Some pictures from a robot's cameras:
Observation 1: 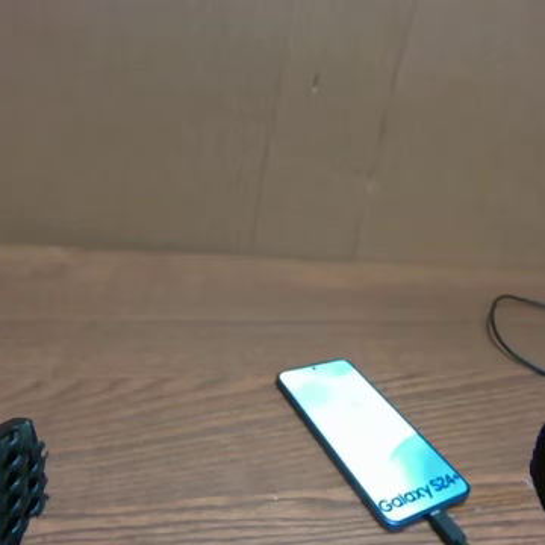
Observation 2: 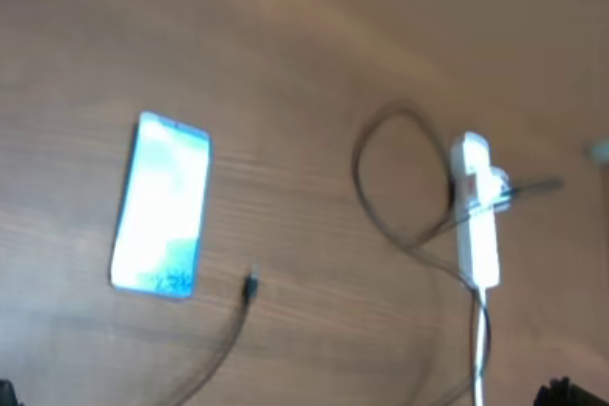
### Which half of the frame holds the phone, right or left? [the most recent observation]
left

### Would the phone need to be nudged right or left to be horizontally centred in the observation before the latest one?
left

